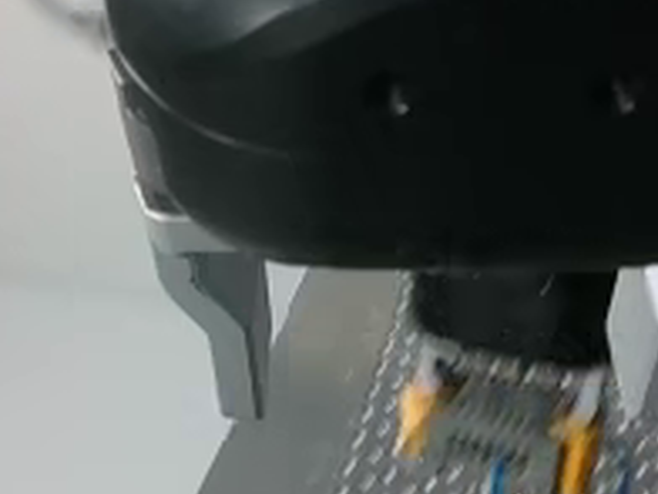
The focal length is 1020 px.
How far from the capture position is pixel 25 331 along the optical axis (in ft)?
5.547

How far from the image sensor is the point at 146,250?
1694 millimetres

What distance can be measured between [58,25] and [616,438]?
1.201 meters

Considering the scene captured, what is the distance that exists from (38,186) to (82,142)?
12.4 cm

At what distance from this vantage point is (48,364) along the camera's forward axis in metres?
1.626

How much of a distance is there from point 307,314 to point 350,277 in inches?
1.91

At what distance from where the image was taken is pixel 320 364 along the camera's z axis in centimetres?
55.3

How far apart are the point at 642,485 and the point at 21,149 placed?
1339 mm

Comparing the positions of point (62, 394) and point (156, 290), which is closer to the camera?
point (62, 394)

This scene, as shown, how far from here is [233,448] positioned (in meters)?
0.492

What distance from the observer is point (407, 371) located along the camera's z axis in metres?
0.545

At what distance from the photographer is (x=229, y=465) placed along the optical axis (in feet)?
1.583

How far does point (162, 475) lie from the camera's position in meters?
1.447

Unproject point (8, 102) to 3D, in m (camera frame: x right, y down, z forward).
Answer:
(-0.485, -0.216, 1.596)

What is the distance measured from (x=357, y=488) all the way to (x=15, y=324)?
134.1 centimetres

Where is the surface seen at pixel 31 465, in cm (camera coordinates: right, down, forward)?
(-42.1, 31.0, 144.4)

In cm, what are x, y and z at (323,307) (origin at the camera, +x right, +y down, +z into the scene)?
(-0.3, 3.6, 59.9)

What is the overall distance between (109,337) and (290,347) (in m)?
1.181

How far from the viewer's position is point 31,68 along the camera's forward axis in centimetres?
155.6
